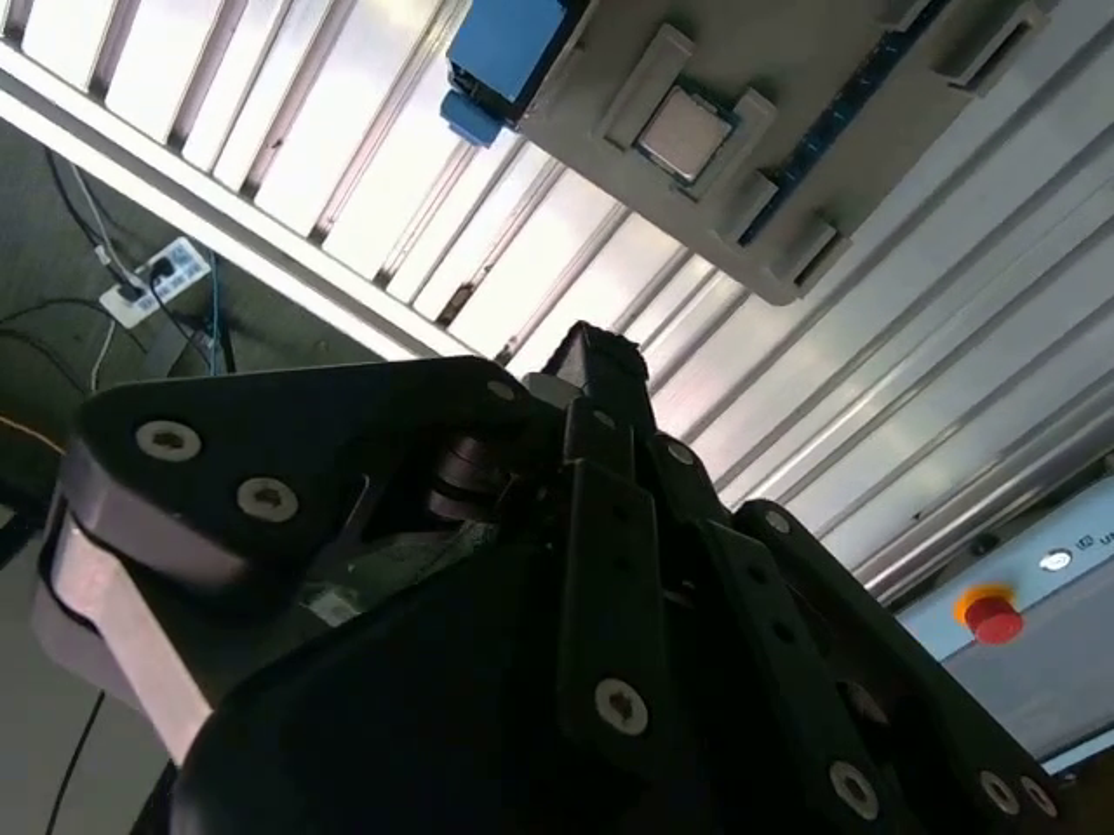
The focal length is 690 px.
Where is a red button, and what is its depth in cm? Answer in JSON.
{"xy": [993, 618], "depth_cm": 41.1}
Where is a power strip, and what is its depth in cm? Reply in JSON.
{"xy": [192, 268], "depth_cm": 124.1}
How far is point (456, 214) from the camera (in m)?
0.36
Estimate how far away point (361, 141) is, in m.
0.34
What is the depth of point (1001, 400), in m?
0.40
